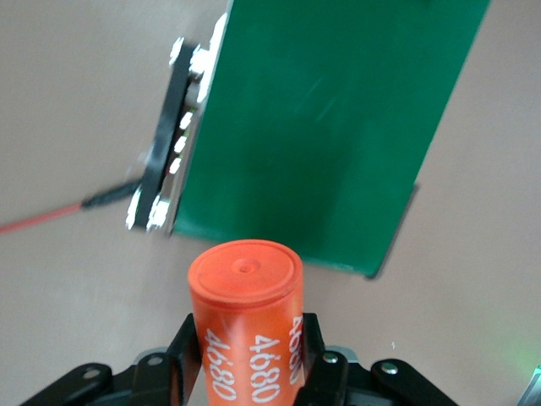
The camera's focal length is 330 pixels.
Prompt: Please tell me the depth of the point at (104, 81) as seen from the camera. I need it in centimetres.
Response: 23.9 centimetres

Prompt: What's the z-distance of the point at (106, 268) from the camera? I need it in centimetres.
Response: 27.8 centimetres

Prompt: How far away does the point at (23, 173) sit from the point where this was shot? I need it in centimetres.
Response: 24.7 centimetres

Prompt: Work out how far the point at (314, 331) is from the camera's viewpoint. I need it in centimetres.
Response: 13.8 centimetres

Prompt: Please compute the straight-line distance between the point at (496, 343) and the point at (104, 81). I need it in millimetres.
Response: 483 millimetres

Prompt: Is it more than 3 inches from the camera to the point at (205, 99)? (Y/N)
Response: Y

